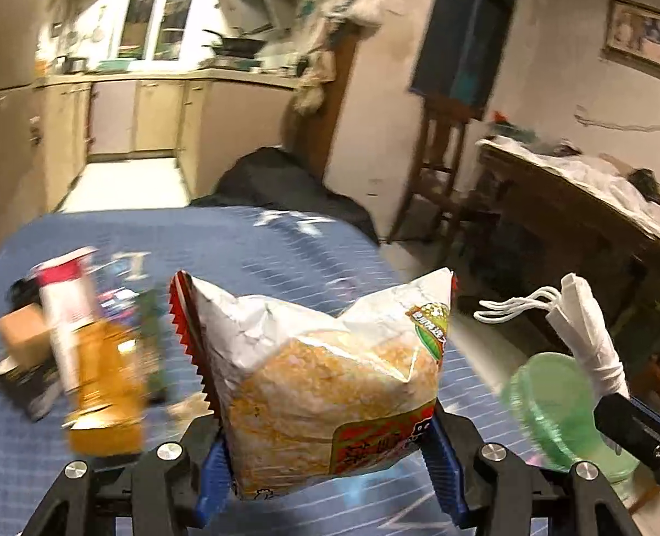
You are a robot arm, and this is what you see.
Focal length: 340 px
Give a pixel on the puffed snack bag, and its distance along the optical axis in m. (321, 375), 0.080 m
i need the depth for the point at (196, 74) Roughly 1.699 m.
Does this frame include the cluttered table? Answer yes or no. Yes
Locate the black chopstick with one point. I don't see a black chopstick.
